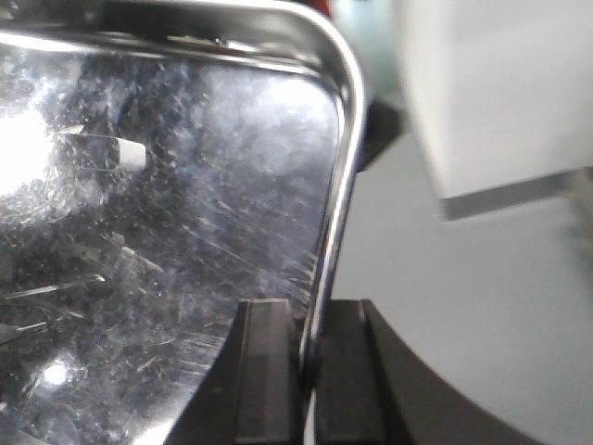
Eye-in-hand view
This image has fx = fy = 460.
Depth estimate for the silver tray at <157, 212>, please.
roughly 0.170 m

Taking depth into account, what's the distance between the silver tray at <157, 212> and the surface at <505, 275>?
roughly 1.136 m

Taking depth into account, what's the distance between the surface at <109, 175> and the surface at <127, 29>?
roughly 0.055 m

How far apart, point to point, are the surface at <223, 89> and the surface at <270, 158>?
roughly 0.032 m

